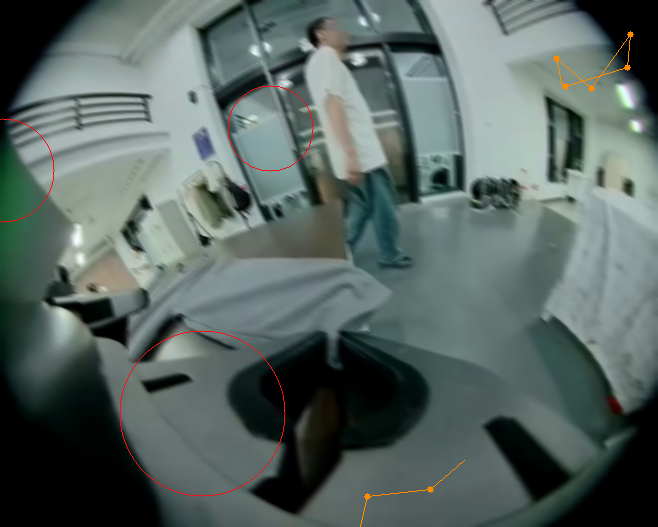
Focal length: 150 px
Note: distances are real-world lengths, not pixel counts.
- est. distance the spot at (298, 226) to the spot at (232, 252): 21 centimetres
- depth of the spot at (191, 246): 241 centimetres
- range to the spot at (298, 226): 40 centimetres
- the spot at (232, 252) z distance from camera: 40 centimetres
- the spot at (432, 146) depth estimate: 180 centimetres
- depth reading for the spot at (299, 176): 222 centimetres
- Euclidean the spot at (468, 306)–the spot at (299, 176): 253 centimetres
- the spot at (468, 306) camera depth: 80 centimetres
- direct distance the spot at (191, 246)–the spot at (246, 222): 154 centimetres
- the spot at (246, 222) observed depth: 205 centimetres
